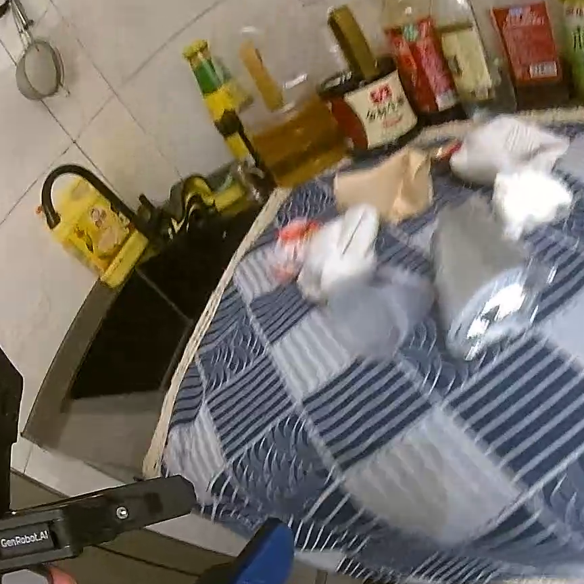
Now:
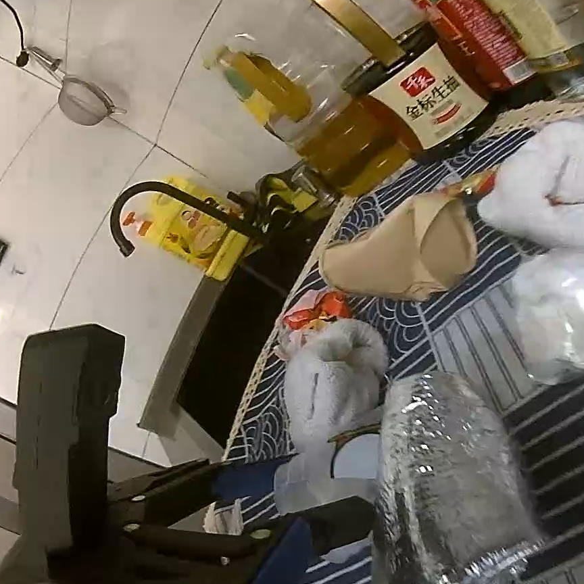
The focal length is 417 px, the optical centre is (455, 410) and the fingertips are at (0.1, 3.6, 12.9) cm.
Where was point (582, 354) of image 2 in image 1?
[539, 211]
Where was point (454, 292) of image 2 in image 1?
[420, 218]
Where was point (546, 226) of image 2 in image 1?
[501, 166]
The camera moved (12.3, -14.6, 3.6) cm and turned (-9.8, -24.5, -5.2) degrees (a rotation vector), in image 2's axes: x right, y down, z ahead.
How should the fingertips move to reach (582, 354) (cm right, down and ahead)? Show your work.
Match in image 1: (539, 211)
Lens distortion: too large to triangulate
Depth by eye ≈ 14.8 cm
Right of the camera ≈ 4.7 cm
Down from the camera ≈ -2.1 cm
From the fingertips = (right, down, depth) - fingertips = (4.7, -2.1, 14.8) - (0.1, 3.6, 12.9) = (4.6, -5.7, 1.9) cm
If I closed now, would that point be between the fingertips? no
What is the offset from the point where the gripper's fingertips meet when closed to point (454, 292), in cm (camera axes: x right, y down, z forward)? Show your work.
Match in image 1: (420, 218)
Lens distortion: significant, but it mostly cancels in the depth
With the camera's turn undone = (420, 218) rotated by (9.8, 24.5, 5.2) degrees = (636, 110)
Disparity in x = 636 - 454 = 182 px
Pixels from centre = 636 - 455 = 181 px
Depth = (focal length × move right - pixels from centre × move ahead) / disparity = (417 × 12.3 - 181 × 3.6) / 182 = (5129.1 - 651.6) / 182 = 4477.5 / 182 = 24.6 cm
Right of the camera ≈ 0.0 cm
Down from the camera ≈ -7.2 cm
From the fingertips = (right, down, depth) - fingertips = (0.0, -7.2, 24.6) - (0.1, 3.6, 12.9) = (-0.1, -10.8, 11.7) cm
If I closed now, would that point be between the fingertips? no
